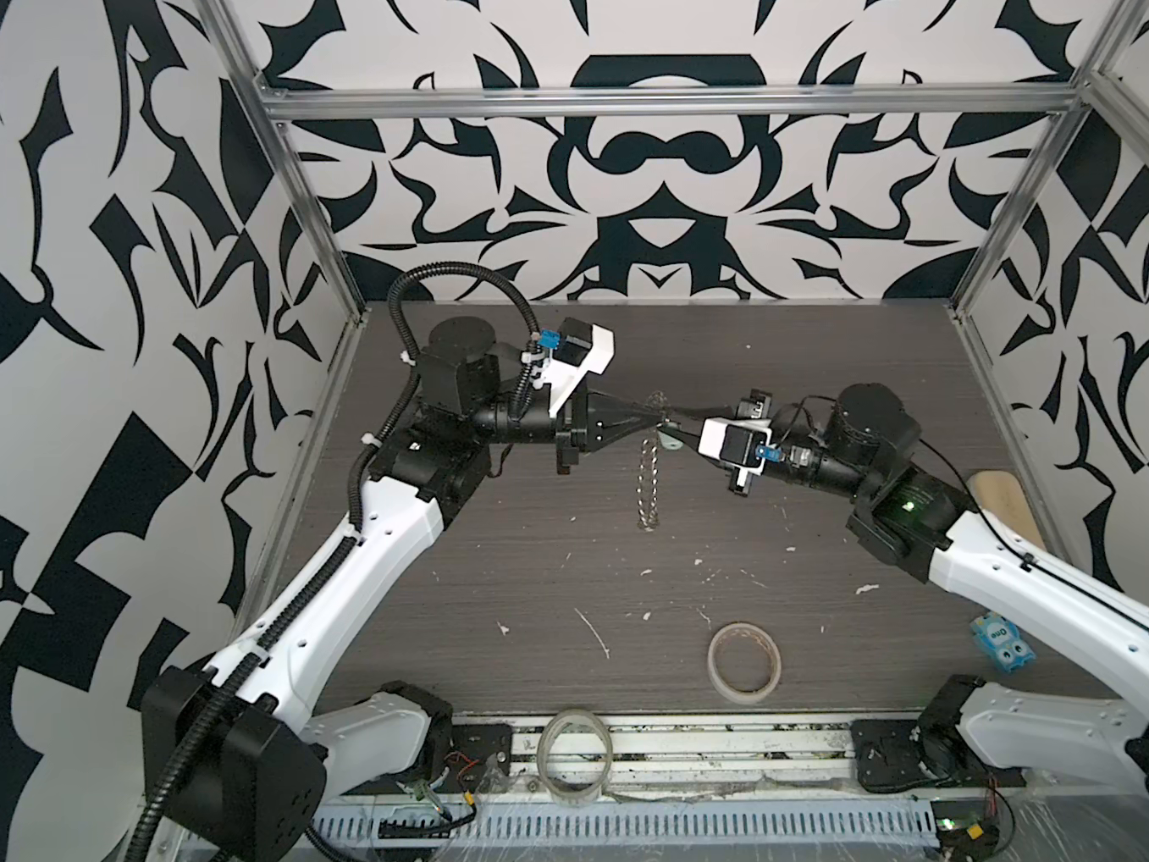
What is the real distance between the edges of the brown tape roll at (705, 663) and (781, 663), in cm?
10.0
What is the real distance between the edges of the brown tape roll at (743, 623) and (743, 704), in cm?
9.5
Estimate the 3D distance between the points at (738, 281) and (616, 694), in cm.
75.8
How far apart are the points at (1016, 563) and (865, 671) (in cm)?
40.3
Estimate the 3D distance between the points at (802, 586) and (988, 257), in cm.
70.4
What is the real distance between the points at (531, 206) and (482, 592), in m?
0.631
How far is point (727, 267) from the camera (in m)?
1.218
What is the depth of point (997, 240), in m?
1.134
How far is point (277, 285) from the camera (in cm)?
102.6
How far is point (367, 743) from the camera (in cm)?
55.4
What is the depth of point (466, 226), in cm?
113.7
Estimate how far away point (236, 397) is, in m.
0.919
